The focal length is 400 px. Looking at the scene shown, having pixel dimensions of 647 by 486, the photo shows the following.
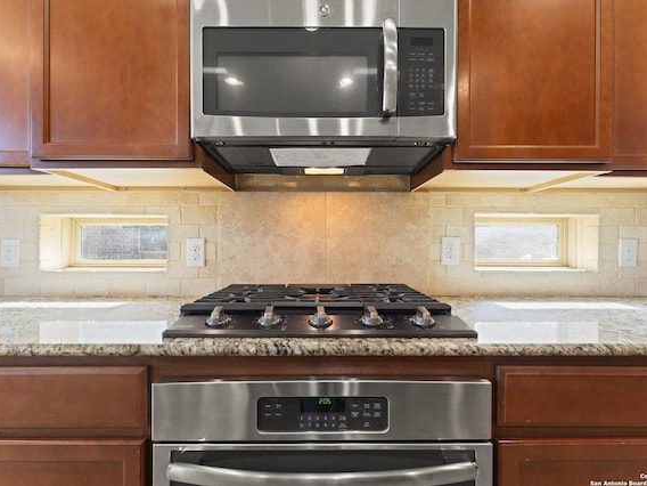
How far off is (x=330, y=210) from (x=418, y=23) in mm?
725

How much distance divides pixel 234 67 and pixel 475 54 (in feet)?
2.33

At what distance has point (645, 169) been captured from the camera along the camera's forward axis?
4.11ft

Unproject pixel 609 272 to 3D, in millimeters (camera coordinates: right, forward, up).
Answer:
(1152, 1629, -117)

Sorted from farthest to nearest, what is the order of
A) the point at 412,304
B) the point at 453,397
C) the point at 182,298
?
the point at 182,298 > the point at 412,304 > the point at 453,397

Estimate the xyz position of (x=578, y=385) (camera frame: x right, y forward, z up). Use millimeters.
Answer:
(592, 940, -330)

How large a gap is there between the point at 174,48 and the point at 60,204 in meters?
0.84

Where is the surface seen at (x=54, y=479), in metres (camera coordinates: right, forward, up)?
(-0.62, 0.94, -0.55)

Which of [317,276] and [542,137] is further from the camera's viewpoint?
[317,276]

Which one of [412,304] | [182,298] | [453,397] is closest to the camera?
[453,397]

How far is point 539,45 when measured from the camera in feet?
3.93

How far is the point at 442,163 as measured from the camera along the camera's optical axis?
125 cm

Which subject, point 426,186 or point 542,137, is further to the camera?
point 426,186

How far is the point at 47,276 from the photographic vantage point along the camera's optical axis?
63.1 inches

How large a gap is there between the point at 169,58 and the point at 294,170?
0.57 m

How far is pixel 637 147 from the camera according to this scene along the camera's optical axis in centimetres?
125

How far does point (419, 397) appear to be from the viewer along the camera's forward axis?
0.93 m

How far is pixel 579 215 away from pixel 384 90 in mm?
1056

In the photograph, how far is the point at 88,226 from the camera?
171cm

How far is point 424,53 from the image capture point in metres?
1.17

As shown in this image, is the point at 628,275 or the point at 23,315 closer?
the point at 23,315

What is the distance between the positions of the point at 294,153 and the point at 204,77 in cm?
35

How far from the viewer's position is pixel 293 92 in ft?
3.86
